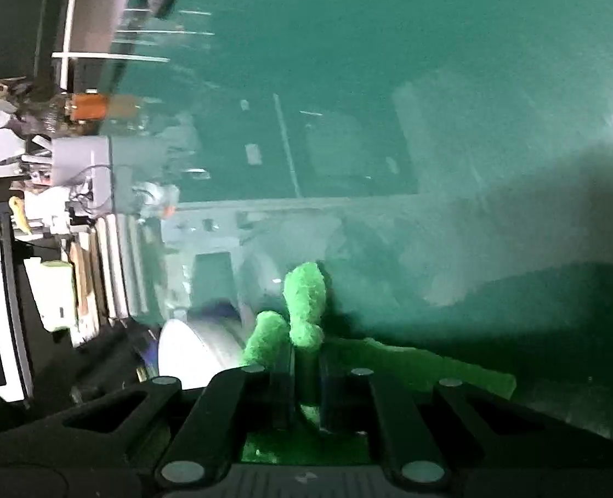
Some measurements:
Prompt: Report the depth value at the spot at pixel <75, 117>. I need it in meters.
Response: Approximately 0.554 metres.

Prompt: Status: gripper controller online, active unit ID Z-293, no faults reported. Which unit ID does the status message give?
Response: The status message gives the unit ID as Z-293.

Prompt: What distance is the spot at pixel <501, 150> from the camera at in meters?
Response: Roughly 0.112 metres from the viewpoint.

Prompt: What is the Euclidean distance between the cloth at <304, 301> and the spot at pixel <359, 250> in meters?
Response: roughly 0.030 metres

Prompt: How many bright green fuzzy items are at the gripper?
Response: There appears to be one bright green fuzzy item at the gripper.

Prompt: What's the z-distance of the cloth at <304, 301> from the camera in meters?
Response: It's 0.165 metres away.

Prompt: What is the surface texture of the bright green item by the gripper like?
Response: It looks soft and fuzzy, like plush or towelling.

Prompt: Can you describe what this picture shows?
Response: A black gripper is at a soft, bright green item on a shiny dark green surface, with a white rounded object beside it and assorted clutter along the left side.

